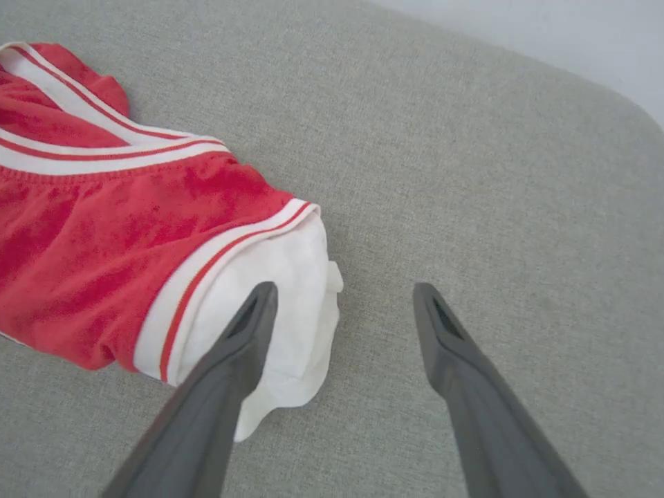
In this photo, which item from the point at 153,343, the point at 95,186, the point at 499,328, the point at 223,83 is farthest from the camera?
the point at 223,83

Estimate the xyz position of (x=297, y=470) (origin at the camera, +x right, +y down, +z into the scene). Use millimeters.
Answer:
(-18, 117, 180)

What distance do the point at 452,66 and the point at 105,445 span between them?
0.373 m

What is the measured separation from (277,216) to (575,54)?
1.387 feet

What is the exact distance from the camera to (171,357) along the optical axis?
0.450 ft

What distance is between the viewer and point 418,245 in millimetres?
224

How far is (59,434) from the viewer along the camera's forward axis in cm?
17.7

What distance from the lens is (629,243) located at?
251mm

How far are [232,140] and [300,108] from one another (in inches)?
2.25

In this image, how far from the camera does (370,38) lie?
304 mm

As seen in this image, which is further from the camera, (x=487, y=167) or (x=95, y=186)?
(x=487, y=167)

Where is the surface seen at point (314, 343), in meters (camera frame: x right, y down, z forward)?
(-0.008, 0.040, 0.146)

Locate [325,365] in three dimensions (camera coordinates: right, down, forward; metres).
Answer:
(-0.003, 0.060, 0.175)

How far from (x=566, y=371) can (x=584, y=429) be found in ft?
0.114

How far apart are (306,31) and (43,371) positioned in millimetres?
309

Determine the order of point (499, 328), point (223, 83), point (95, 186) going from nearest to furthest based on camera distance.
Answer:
point (95, 186)
point (499, 328)
point (223, 83)

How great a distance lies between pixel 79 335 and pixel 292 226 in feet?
0.338

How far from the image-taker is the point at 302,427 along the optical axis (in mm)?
186

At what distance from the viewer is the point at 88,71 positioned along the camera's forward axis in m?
0.224

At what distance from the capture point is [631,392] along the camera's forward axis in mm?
208

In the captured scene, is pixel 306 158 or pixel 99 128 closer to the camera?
pixel 99 128

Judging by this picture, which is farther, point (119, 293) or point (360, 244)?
point (360, 244)

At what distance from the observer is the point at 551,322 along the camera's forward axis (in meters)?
0.216
